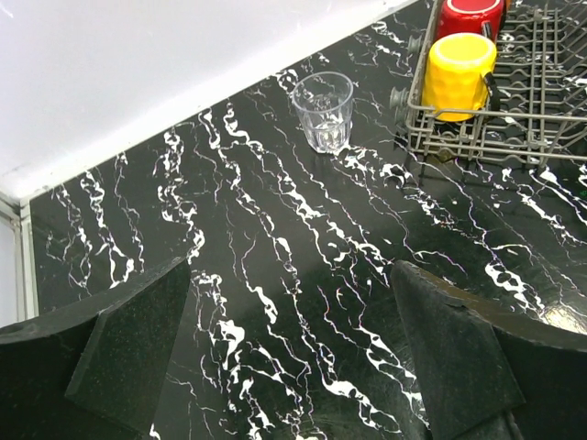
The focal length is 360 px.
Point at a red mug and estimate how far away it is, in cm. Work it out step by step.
Position in the image: (461, 16)
Opposite edges: (439, 19), (501, 21)
Span in the image = √((501 − 439)² + (21 − 19)²) = 62 px
Physical span ≈ 8.6 cm
Distance from the camera = focal length × physical span / span in the image = 360 × 8.6 / 62 = 49.9 cm
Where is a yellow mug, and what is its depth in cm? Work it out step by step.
Position in the image: (459, 82)
Opposite edges: (461, 109), (462, 33)
Span in the image = √((462 − 461)² + (109 − 33)²) = 76 px
Physical span ≈ 9.9 cm
Distance from the camera = focal length × physical span / span in the image = 360 × 9.9 / 76 = 46.9 cm
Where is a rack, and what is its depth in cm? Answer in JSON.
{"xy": [538, 126], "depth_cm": 49.2}
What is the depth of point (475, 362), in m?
0.086
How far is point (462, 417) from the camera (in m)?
0.092
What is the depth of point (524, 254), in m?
0.406
